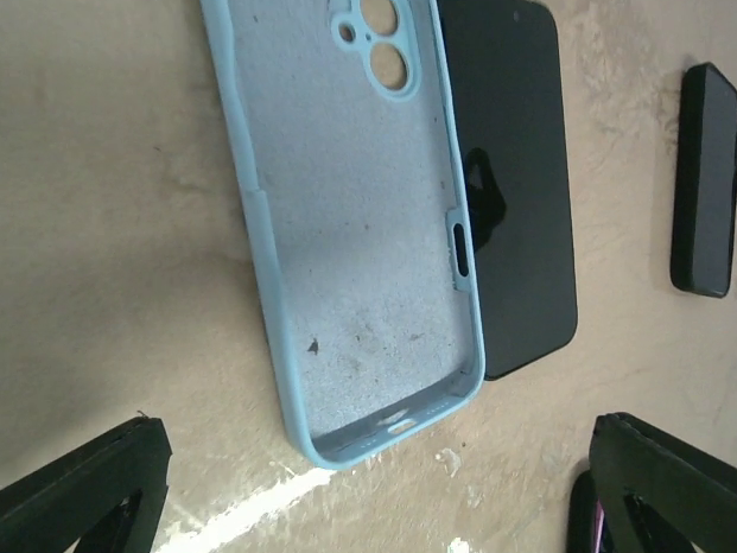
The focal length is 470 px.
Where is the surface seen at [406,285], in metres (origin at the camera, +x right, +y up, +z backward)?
(0.013, -0.003, -0.156)

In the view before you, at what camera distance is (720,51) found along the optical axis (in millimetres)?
345

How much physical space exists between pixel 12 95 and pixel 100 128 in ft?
0.054

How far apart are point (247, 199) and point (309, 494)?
89 mm

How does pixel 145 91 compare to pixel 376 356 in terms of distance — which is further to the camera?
pixel 376 356

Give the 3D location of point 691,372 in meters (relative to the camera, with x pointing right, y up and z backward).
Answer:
(0.226, -0.067, -0.320)

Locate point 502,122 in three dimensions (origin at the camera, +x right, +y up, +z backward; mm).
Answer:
(52, 59, -178)

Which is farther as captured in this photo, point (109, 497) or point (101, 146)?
point (101, 146)

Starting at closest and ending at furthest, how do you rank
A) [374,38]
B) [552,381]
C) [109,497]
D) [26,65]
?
[109,497] → [26,65] → [374,38] → [552,381]

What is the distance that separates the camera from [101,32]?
10.6 cm

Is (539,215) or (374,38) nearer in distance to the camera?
(374,38)

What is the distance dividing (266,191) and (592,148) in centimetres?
18.3

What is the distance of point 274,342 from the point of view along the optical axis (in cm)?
12.8

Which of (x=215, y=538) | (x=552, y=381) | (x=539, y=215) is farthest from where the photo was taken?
(x=552, y=381)

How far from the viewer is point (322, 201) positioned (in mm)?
139

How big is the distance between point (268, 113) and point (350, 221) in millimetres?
39

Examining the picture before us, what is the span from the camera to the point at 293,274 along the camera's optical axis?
13.3cm

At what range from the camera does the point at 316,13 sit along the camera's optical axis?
0.136 metres

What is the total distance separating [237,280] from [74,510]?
0.067 meters

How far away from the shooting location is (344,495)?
0.148 metres

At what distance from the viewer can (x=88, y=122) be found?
0.104 m

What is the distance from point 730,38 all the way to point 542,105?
11.28 inches

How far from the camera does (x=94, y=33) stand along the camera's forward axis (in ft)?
0.344
